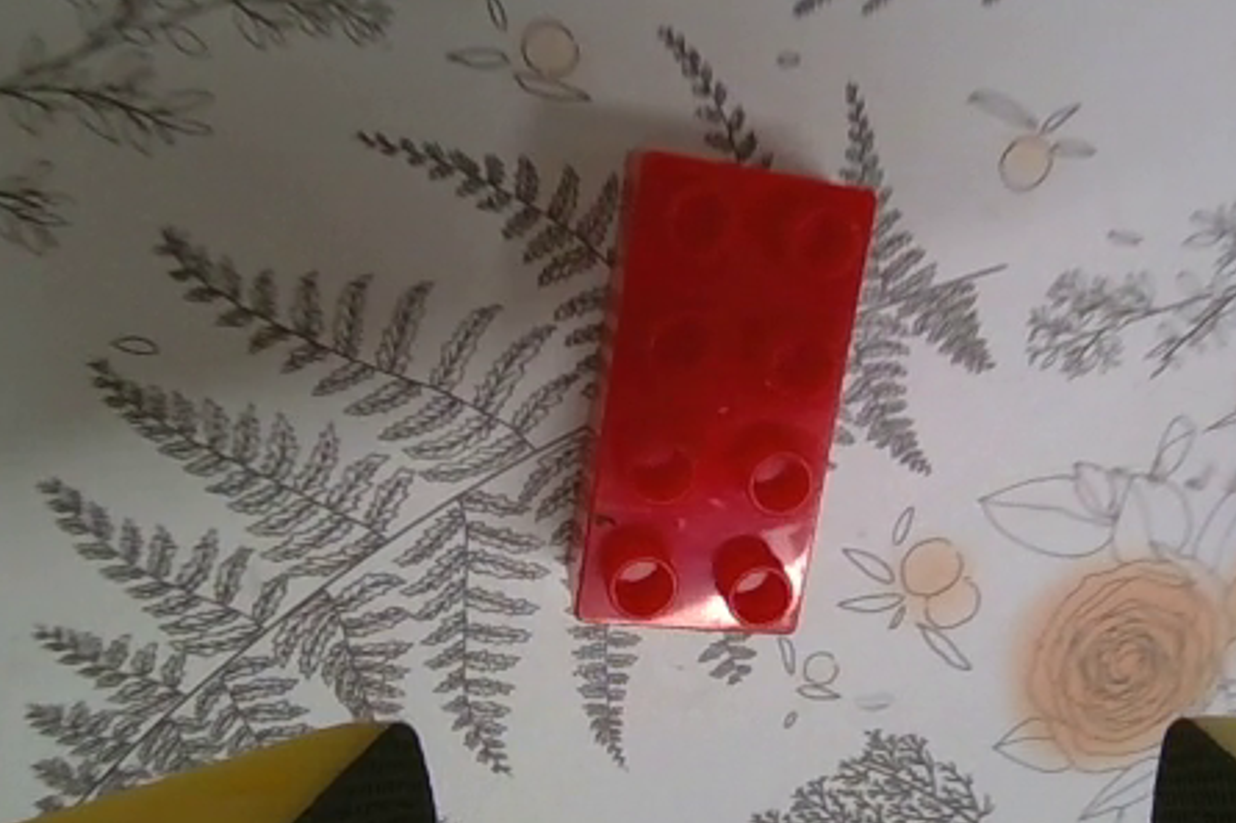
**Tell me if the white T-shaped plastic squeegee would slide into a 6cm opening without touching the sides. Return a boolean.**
This image doesn't seem to have a white T-shaped plastic squeegee in it.

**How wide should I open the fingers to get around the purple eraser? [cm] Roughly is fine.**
I can't find the purple eraser in this picture.

